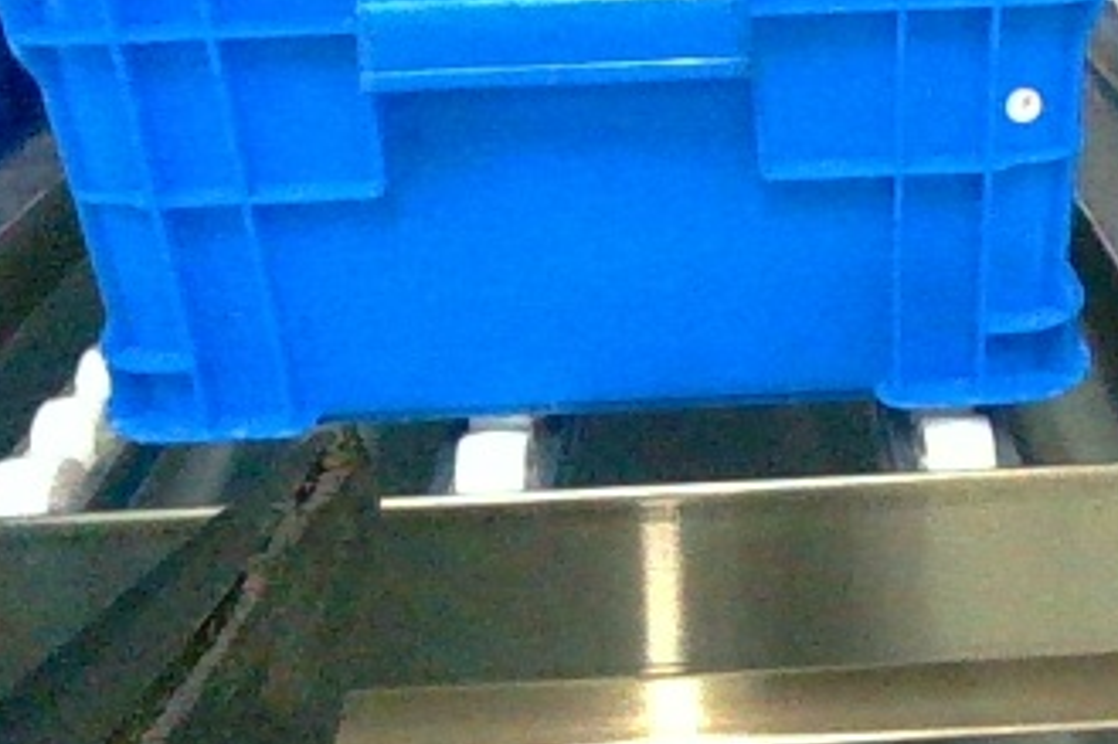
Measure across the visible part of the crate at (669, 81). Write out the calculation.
Real size: about 29.3 cm
Edges: (50, 110), (1078, 63)
Size in pixels = sqrt((1078 - 50)^2 + (110 - 63)^2) = 1029 px
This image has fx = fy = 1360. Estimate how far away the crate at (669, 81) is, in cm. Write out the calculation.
Depth = focal length * real size / size in pixels = 1360 * 29.3 / 1029 = 38.7 cm
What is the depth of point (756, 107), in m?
0.39
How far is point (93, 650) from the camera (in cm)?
7.7
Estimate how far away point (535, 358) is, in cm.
42.3
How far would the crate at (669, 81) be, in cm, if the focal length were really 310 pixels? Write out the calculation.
Depth = focal length * real size / size in pixels = 310 * 29.3 / 1029 = 8.8 cm
